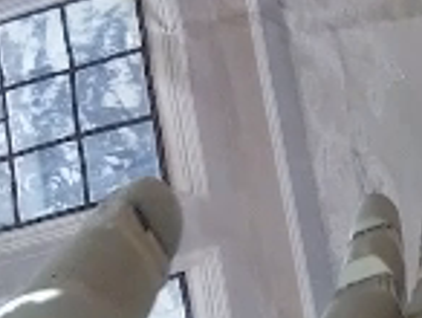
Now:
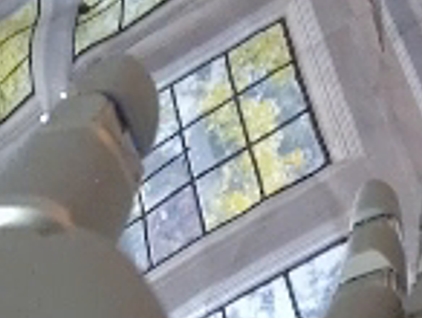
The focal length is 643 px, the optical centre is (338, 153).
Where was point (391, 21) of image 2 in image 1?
out of view
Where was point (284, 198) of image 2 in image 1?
out of view
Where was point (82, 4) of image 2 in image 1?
out of view
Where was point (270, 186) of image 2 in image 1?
out of view
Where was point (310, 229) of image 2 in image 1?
out of view
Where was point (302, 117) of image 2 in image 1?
out of view
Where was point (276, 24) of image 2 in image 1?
out of view
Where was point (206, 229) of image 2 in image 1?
out of view
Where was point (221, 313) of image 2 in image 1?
out of view
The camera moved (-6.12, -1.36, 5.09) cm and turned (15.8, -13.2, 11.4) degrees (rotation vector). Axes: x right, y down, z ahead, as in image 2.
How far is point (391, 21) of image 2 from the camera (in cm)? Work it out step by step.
In image 1: out of view, so can't triangulate
Estimated depth: about 58.2 cm
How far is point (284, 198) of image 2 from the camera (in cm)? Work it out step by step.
In image 1: out of view, so can't triangulate
Estimated depth: about 56.5 cm
